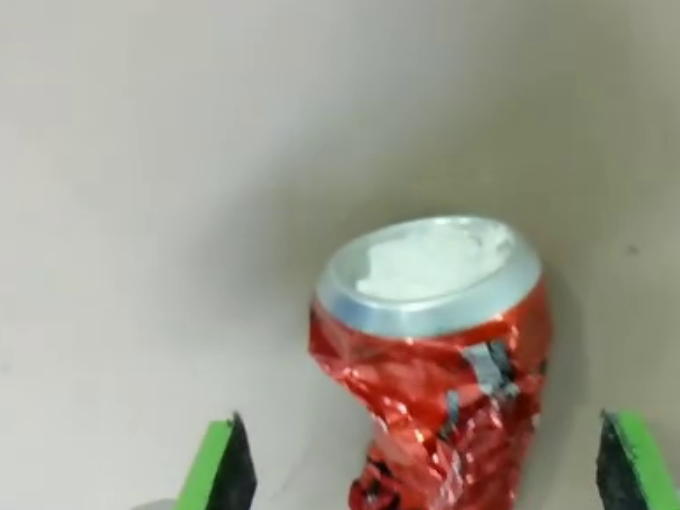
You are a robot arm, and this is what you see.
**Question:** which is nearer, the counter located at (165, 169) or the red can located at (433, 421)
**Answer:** The red can

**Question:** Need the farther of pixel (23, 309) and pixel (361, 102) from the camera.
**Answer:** Pixel (23, 309)

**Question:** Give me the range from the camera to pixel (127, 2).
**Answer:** 0.158m

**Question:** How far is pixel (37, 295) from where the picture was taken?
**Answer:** 0.205m

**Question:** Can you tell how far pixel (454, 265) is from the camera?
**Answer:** 0.140m

